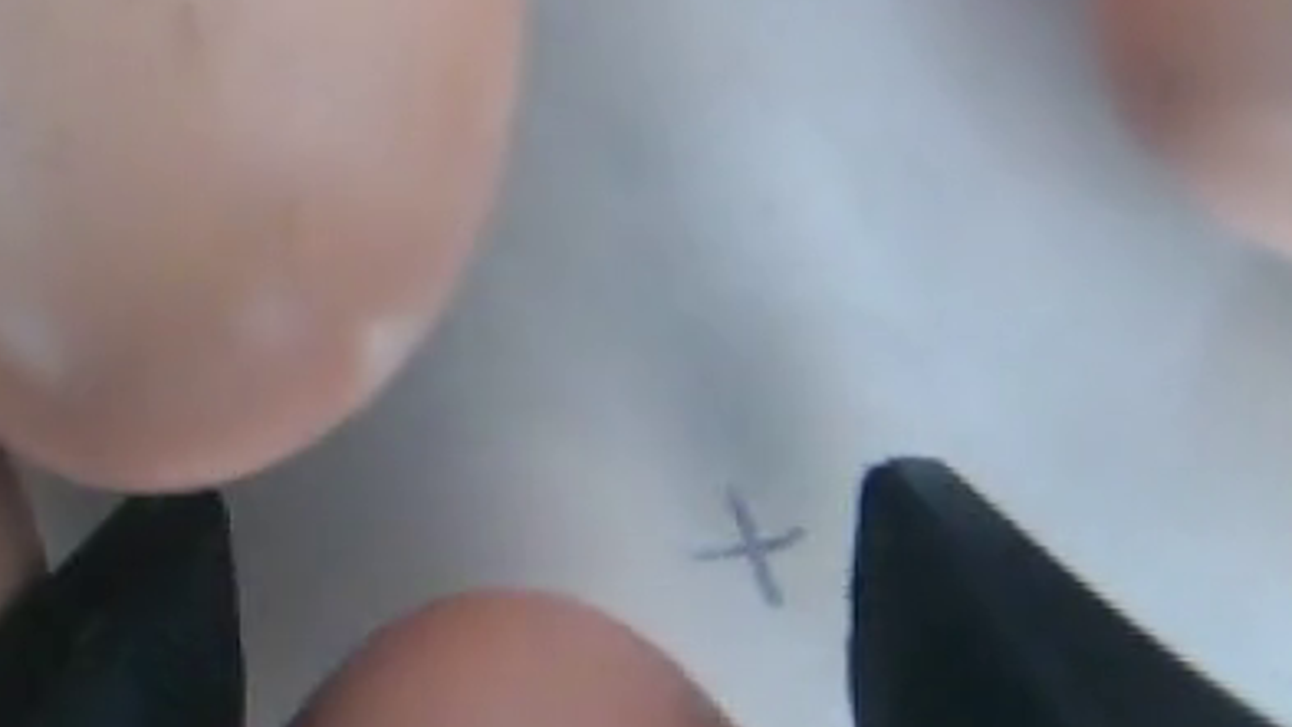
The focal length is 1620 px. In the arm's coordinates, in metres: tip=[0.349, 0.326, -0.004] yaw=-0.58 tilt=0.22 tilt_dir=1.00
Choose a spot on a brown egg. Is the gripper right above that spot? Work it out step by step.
Brown egg: pixel (166, 8)
Where the gripper would land: (542, 595)
Offset right in the picture ≈ -0.021 m
Offset up in the picture ≈ 0.045 m
Picture right, in the arm's axes = (cos(yaw), sin(yaw)) = (cos(-0.58), sin(-0.58)) = (0.836, -0.548)
Picture up, in the arm's axes = (-sin(yaw), cos(yaw)) = (0.548, 0.836)
Move = offset right * picture right + offset up * picture up = -0.021 * (0.836, -0.548) + 0.045 * (0.548, 0.836) = (0.007, 0.049) m
New position = tip + move = (0.349, 0.326) + (0.007, 0.049) = (0.356, 0.375) m
Length of the move = sqrt(0.007^2 + 0.049^2) = 0.049 m
Lined up (within 0.02 m)? 0.049 >= 0.02, so no
